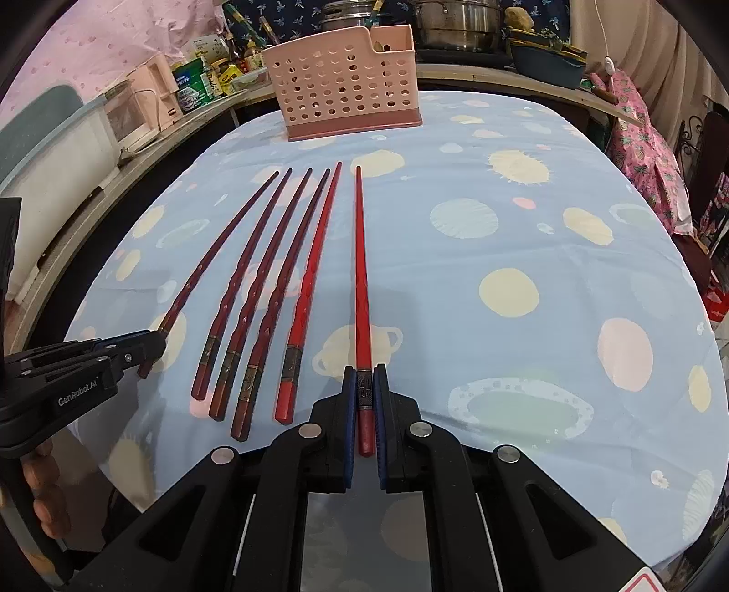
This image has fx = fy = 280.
1. Along the optical axis, what's the offset from the spot at pixel 493,525 to the spot at pixel 562,334?
7.5 centimetres
2. Along the optical axis, what's the offset from the spot at pixel 387,279 to the spot at pixel 223,192?
11.3 centimetres
3. Along the optical axis, what's the offset from the spot at pixel 338,433 to the spot at pixel 274,173?
19.6 centimetres
4. What depth does the camera see the spot at pixel 288,102 at?
29.1 centimetres
5. How far does the spot at pixel 562,334 sit from the spot at pixel 223,192?
34.1 centimetres
